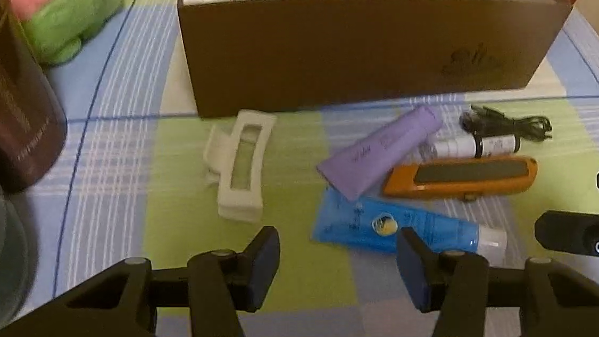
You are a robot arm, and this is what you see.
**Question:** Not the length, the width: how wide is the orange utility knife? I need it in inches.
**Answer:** 1.3 inches

